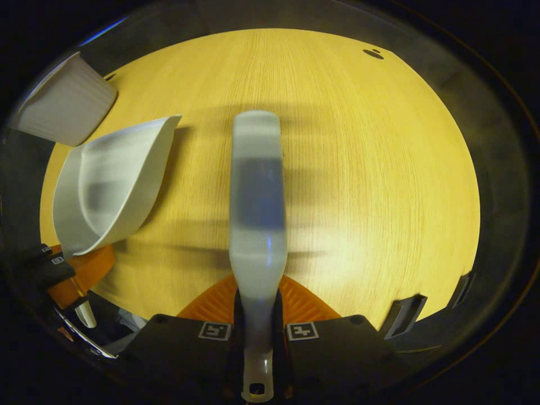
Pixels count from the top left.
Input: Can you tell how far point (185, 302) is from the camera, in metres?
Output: 0.158 metres
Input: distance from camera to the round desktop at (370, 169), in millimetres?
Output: 168 millimetres
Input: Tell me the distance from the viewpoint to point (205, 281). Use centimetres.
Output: 16.2 centimetres
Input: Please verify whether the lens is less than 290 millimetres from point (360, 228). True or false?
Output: True
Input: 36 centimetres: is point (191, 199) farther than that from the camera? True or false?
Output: False
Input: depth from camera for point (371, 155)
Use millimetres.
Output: 170 millimetres
